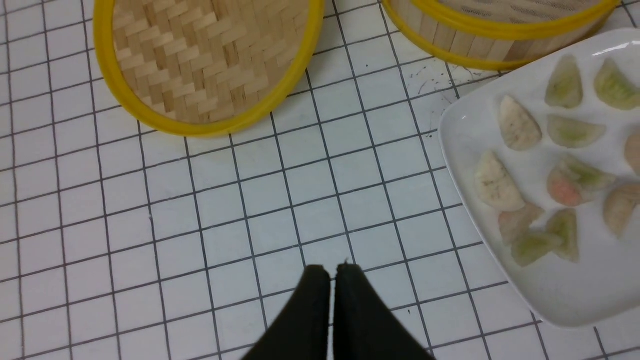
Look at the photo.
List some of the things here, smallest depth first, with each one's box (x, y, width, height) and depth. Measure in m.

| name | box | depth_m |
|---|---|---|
| dumpling | [603, 183, 37, 55] | 0.397 |
| white plate | [439, 29, 201, 299] | 0.401 |
| dumpling | [512, 232, 51, 35] | 0.402 |
| dumpling | [546, 208, 34, 55] | 0.404 |
| bamboo steamer basket | [382, 0, 238, 70] | 0.405 |
| dumpling | [498, 202, 46, 43] | 0.406 |
| dumpling | [474, 150, 51, 62] | 0.411 |
| dumpling | [498, 96, 44, 55] | 0.422 |
| dumpling | [548, 115, 58, 33] | 0.424 |
| dumpling | [545, 55, 38, 53] | 0.425 |
| dumpling | [594, 58, 46, 52] | 0.426 |
| round bamboo steamer lid | [94, 0, 230, 136] | 0.491 |

